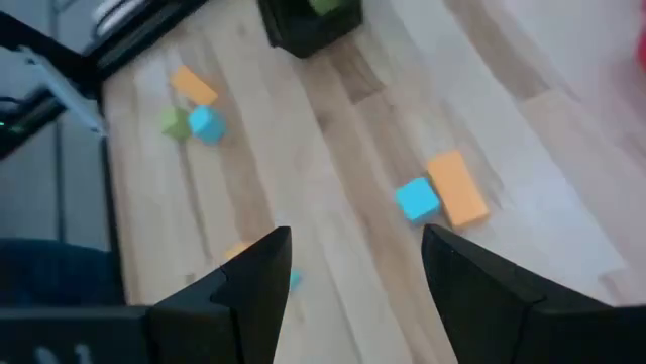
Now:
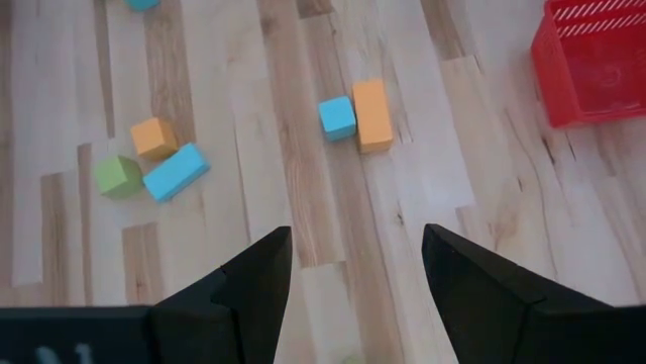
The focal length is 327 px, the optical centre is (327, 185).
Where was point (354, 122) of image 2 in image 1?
[439, 203]
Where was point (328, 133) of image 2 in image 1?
[413, 221]
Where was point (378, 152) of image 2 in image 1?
[473, 226]
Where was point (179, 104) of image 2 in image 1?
[261, 221]
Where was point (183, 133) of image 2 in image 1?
hidden
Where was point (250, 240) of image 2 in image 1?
[359, 352]
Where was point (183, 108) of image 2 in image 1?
[265, 224]
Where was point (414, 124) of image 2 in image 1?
[510, 185]
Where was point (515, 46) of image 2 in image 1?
[613, 57]
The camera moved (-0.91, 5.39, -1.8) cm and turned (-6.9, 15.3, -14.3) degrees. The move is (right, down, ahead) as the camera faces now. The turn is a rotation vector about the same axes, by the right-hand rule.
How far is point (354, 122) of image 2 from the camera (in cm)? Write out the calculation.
In image 1: (439, 203)
Lens distortion: small
Without the rotation = (439, 203) rotated by (6.9, -15.3, 14.3) degrees = (346, 179)
Shift in y = 179 − 122 = 57 px
Pixels from centre = 179 − 185 = -6 px
Depth = (focal length × move down − pixels from centre × move ahead) ÷ shift = (327 × 5.39 − (-6) × (-1.8)) ÷ 57 = (1762.53 − 10.8) ÷ 57 = 1751.73 ÷ 57 = 30.7 cm
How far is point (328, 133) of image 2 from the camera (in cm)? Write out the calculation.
In image 1: (413, 221)
Lens distortion: small
Without the rotation = (413, 221) rotated by (6.9, -15.3, 14.3) degrees = (318, 190)
Shift in y = 190 − 133 = 57 px
Pixels from centre = 190 − 185 = 5 px
Depth = (focal length × move down − pixels from centre × move ahead) ÷ shift = (327 × 5.39 − 5 × (-1.8)) ÷ 57 = (1762.53 − (-9)) ÷ 57 = 1771.53 ÷ 57 = 31.1 cm
